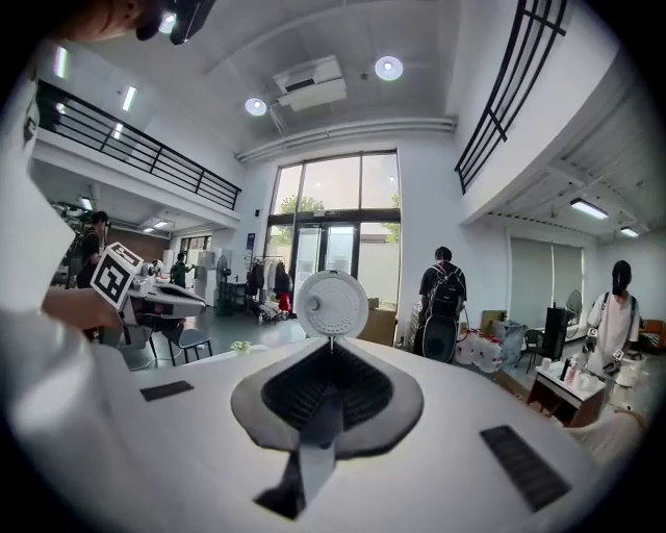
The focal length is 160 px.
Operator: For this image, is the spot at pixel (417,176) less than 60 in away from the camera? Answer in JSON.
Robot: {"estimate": false}
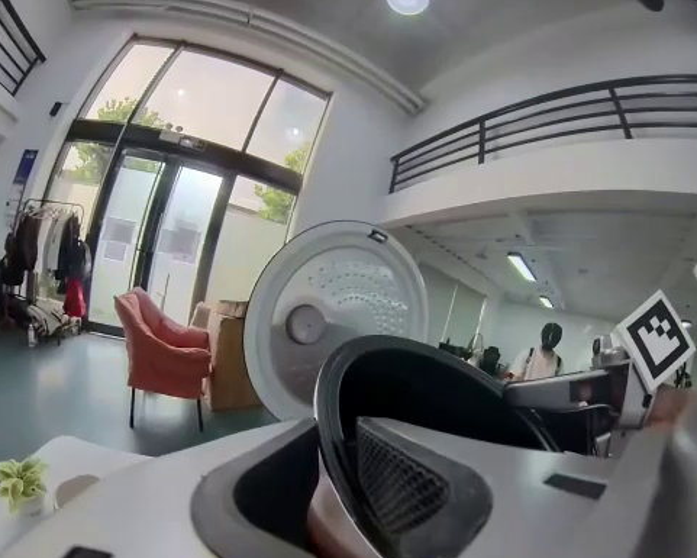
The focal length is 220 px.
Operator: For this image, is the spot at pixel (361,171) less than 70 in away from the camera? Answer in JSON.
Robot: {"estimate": false}
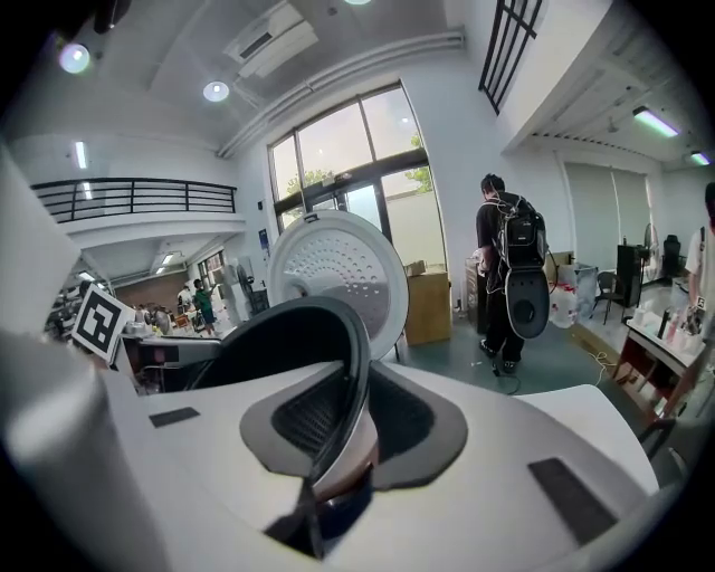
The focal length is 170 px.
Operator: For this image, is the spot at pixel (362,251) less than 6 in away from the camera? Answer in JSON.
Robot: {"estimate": false}
